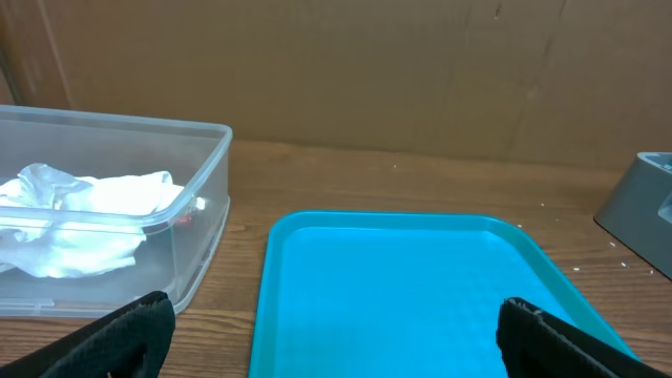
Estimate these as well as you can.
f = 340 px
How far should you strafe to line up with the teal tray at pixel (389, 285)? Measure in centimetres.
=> right by 5.2
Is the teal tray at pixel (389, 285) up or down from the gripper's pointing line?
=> down
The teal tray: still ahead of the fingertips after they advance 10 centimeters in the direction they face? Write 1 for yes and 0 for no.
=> 1
